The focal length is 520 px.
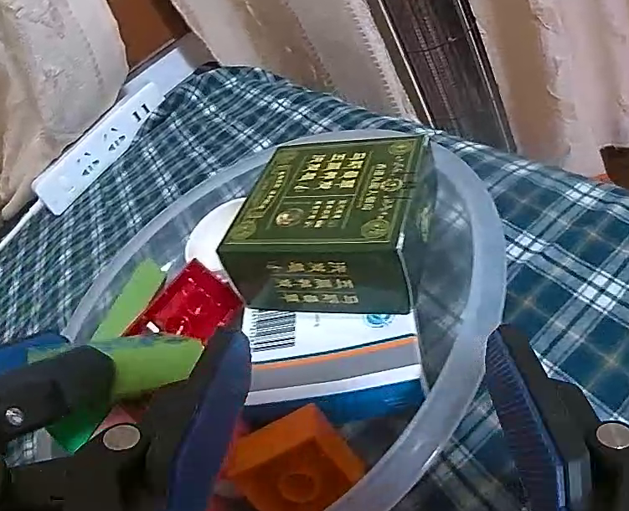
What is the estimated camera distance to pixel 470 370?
133mm

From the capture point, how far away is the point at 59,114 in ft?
1.576

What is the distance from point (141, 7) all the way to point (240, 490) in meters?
0.620

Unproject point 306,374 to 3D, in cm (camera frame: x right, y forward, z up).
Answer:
(-0.3, 16.8, -3.9)

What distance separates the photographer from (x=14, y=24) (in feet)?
1.361

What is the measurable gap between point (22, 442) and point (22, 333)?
12.4 centimetres

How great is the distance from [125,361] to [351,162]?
0.357ft

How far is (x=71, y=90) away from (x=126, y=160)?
97mm

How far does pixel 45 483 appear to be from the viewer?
0.075 metres

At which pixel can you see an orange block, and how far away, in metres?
[298, 467], 0.143 metres

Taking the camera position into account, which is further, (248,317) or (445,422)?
(248,317)

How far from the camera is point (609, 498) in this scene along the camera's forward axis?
62mm

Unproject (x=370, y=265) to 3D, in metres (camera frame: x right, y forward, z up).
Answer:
(0.017, 0.159, -0.003)

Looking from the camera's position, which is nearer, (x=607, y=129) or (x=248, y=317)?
(x=248, y=317)

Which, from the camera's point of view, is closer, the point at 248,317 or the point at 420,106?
the point at 248,317

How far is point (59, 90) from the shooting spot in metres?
0.468

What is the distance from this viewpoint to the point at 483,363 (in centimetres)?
13.3

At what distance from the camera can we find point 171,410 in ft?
0.300
